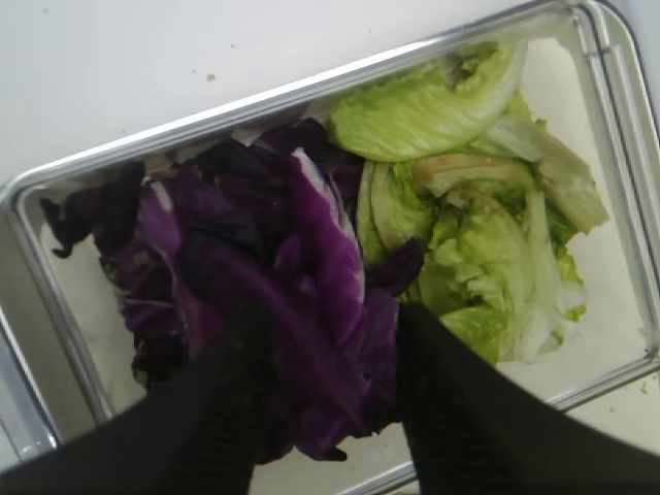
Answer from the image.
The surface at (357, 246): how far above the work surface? Relative to the work surface, the height of the surface at (357, 246) is 25mm.
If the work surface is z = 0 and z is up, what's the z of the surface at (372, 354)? Relative to the work surface, the height of the surface at (372, 354) is 33mm.
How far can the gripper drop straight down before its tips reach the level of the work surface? To bring its tips level with the work surface, the hand must descend 89mm.
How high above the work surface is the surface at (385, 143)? The surface at (385, 143) is 25mm above the work surface.
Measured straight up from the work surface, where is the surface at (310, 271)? Relative to the work surface, the height of the surface at (310, 271) is 25mm.
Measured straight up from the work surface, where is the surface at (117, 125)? The surface at (117, 125) is 0mm above the work surface.
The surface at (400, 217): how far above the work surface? Measured up from the work surface, the surface at (400, 217) is at 20mm.
